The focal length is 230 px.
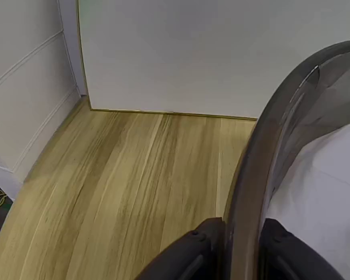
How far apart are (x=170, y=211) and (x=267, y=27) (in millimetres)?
387

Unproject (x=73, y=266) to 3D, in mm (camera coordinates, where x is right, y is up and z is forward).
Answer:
(-170, -191, 309)

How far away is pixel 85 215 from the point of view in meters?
0.37

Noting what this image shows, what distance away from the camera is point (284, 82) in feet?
0.42

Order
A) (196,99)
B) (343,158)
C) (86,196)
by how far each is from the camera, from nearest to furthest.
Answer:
(343,158) < (86,196) < (196,99)

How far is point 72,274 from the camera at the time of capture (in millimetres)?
300

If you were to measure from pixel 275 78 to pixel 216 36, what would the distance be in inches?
6.21

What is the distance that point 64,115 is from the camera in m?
0.56

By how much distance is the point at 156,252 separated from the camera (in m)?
0.32

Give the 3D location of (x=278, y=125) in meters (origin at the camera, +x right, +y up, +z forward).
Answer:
(0.054, 0.007, 0.111)

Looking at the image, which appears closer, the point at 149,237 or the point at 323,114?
the point at 323,114

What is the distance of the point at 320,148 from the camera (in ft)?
0.54

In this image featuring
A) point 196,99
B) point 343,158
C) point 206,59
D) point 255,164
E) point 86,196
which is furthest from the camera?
point 196,99

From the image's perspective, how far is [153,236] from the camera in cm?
34.0

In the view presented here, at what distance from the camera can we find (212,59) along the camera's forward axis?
450 mm

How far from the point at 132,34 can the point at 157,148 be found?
24.4 cm

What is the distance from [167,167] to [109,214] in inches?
5.50

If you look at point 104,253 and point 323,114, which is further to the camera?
point 104,253

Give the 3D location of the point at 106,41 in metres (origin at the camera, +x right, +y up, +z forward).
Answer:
(-0.160, 0.208, 0.468)

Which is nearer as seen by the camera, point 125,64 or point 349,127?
point 349,127

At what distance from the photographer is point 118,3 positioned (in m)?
0.41

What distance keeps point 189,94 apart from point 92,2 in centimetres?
30.1

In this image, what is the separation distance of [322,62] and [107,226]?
0.37m
